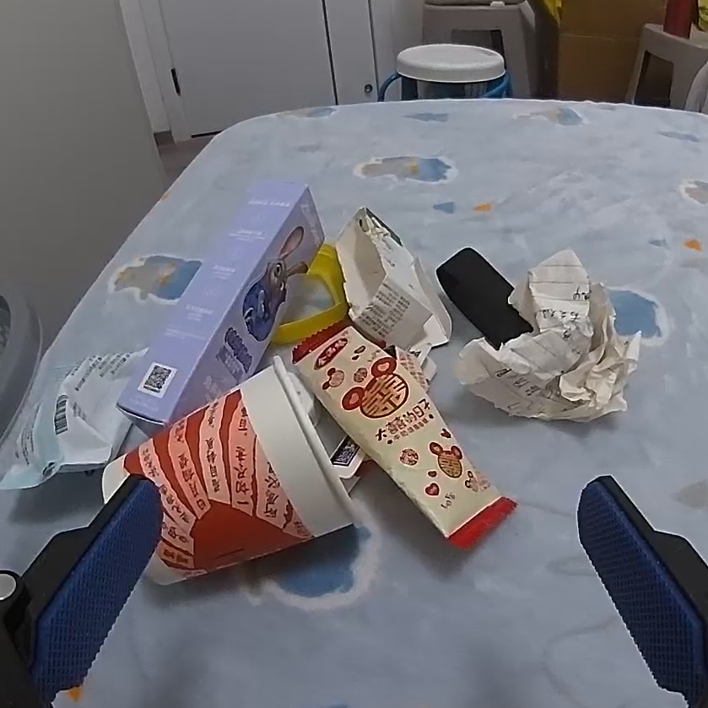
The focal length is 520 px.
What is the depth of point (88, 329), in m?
0.319
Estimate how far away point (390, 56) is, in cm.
166.1
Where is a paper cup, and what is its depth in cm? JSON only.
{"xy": [246, 478], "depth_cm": 15.8}
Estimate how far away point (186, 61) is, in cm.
170.5
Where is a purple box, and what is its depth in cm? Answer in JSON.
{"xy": [218, 334], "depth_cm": 22.5}
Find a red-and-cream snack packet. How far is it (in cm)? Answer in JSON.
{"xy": [373, 391], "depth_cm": 21.6}
